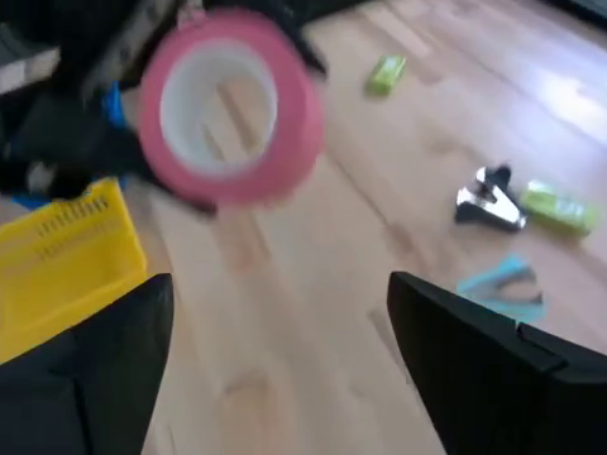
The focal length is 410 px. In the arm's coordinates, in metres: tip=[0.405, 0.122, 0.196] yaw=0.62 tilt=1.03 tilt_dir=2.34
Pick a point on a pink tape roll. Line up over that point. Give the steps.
Pink tape roll: at (230, 44)
Where the gripper would land: (341, 441)
Offset right in the picture ≈ -0.012 m
Offset up in the picture ≈ 0.078 m
Picture right, in the arm's axes = (cos(yaw), sin(yaw)) = (cos(0.62), sin(0.62)) = (0.814, 0.581)
Picture up, in the arm's axes = (-sin(yaw), cos(yaw)) = (-0.581, 0.814)
Move = offset right × picture right + offset up × picture up = -0.012 × (0.814, 0.581) + 0.078 × (-0.581, 0.814) = (-0.055, 0.057) m
Target = tip + move = (0.405, 0.122) + (-0.055, 0.057) = (0.350, 0.179) m
Distance to move = √((-0.055)² + 0.057²) = 0.079 m
Lined up before moving (within 0.02 m)? 0.079 ≥ 0.02, so no
